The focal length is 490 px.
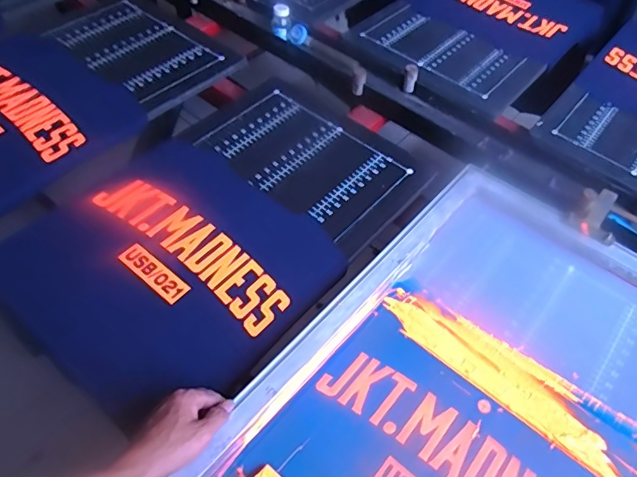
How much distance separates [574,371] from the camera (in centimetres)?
60.1

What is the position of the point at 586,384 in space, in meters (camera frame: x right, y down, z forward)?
(0.342, 0.186, 0.591)

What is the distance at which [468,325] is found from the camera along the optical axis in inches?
25.38

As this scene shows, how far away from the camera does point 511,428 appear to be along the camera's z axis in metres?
0.56

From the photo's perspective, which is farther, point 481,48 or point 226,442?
point 481,48

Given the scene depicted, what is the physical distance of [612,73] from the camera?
980mm

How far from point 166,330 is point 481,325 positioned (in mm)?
420

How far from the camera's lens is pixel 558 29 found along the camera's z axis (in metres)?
1.08

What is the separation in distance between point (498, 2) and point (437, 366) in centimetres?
95.2

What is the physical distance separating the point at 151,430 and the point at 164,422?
13 millimetres

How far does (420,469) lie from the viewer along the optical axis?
1.778 feet

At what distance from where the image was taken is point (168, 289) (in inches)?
27.38

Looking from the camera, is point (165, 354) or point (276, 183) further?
point (276, 183)

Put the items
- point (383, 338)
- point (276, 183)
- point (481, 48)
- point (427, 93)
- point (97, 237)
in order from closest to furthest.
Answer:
1. point (383, 338)
2. point (97, 237)
3. point (276, 183)
4. point (427, 93)
5. point (481, 48)

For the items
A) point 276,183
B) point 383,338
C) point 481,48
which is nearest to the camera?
point 383,338

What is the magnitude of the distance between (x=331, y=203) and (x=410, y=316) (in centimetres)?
23.2

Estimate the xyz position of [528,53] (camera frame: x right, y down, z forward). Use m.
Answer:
(0.464, -0.409, 1.021)

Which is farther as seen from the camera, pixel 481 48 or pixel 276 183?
pixel 481 48

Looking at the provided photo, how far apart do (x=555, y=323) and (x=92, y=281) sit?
2.070 feet

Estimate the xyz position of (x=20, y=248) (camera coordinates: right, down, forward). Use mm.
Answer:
(-414, 13, 737)

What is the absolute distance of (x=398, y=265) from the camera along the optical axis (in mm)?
680

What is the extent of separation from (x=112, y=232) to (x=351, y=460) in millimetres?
457

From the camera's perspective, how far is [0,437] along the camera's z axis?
4.484 feet
